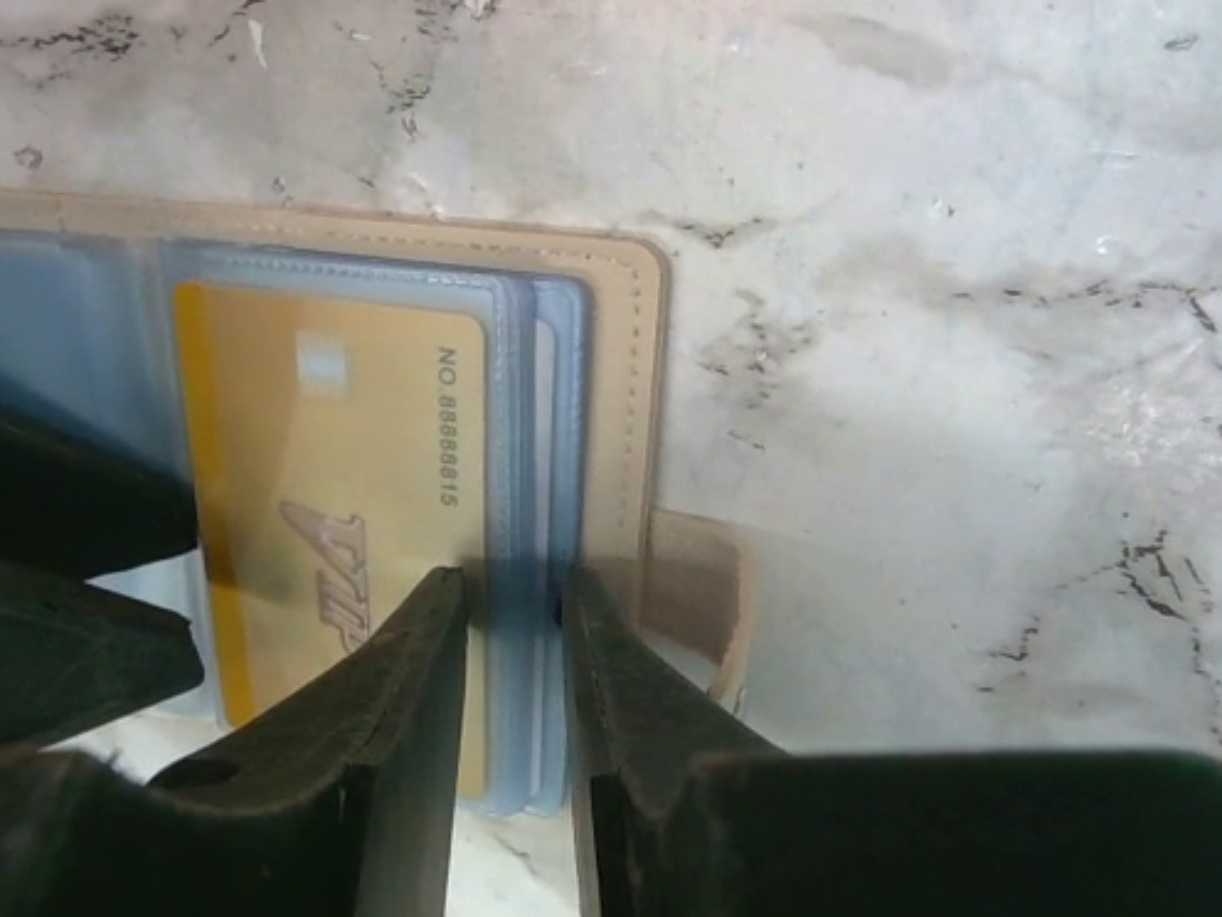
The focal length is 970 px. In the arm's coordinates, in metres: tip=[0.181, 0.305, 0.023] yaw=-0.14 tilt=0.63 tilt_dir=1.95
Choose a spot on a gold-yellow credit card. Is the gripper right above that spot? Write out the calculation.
Gold-yellow credit card: pixel (328, 538)
Where the gripper would land: (527, 581)
Gap right in the image ≈ -0.034 m
Gap up in the image ≈ 0.004 m
Image right, in the arm's axes = (cos(yaw), sin(yaw)) = (cos(-0.14), sin(-0.14)) = (0.990, -0.140)
Image up, in the arm's axes = (-sin(yaw), cos(yaw)) = (0.140, 0.990)
Move = gap right × image right + gap up × image up = -0.034 × (0.990, -0.140) + 0.004 × (0.140, 0.990) = (-0.033, 0.009) m
Target = tip + move = (0.181, 0.305) + (-0.033, 0.009) = (0.148, 0.314) m
Distance to move = √((-0.033)² + 0.009²) = 0.034 m
Lined up (within 0.02 m)? 0.034 ≥ 0.02, so no
